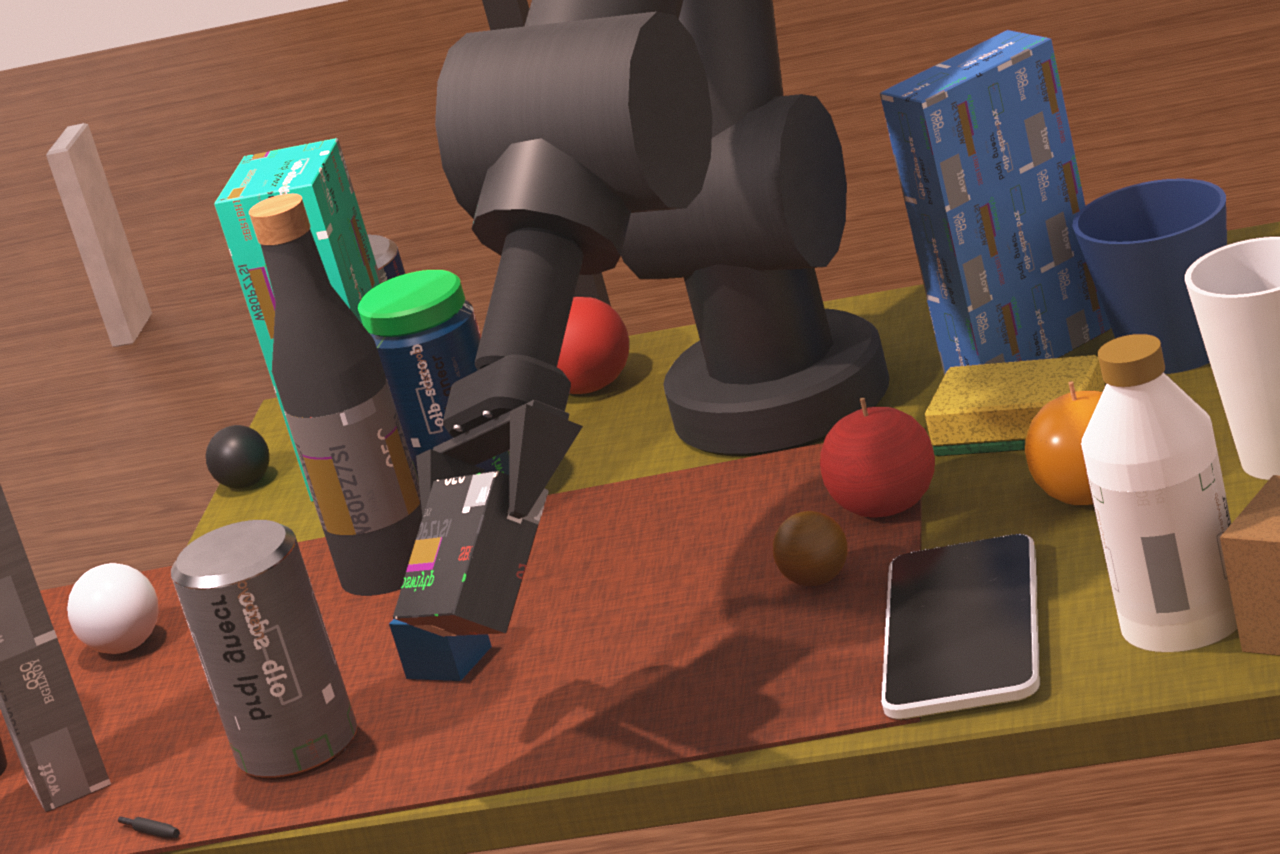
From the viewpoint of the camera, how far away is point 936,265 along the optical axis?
1882 mm

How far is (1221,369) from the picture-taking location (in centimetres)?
170.2

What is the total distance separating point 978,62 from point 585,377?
330mm

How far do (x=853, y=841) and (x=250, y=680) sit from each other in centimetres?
166.3

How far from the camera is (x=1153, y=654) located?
1592 mm

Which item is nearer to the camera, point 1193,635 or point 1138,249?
point 1193,635

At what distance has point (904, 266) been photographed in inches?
178.25

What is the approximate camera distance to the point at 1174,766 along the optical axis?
322.4 centimetres

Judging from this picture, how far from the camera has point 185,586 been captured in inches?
64.84

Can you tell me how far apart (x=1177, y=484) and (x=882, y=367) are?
0.398 metres

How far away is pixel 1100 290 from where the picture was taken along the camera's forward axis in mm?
1863

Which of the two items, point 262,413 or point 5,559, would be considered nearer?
point 5,559

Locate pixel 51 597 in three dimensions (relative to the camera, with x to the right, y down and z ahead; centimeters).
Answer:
(-35.4, 10.3, 196.3)

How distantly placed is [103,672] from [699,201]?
1.415ft

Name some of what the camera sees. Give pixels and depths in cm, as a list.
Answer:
- cup (1153, 259): 182.4 cm
- box (468, 558): 155.7 cm

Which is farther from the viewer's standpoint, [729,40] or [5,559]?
[729,40]

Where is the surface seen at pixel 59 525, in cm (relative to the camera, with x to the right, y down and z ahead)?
(-79.0, 13.4, 444.4)

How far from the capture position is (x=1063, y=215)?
189.9 cm
